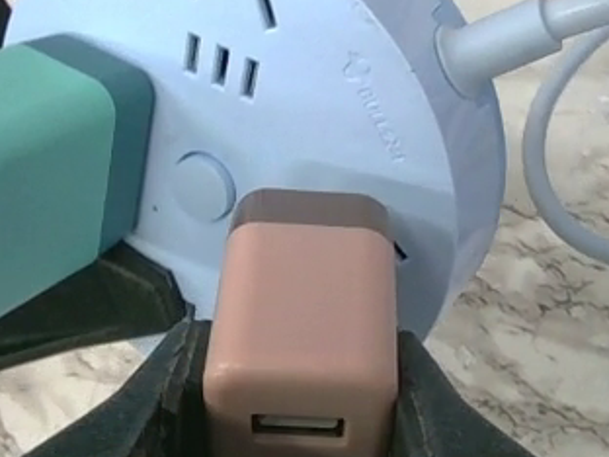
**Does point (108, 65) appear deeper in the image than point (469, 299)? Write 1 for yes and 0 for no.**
0

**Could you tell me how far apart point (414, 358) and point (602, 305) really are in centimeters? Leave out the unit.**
25.9

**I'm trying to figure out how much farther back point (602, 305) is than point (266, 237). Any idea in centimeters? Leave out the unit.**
22.5

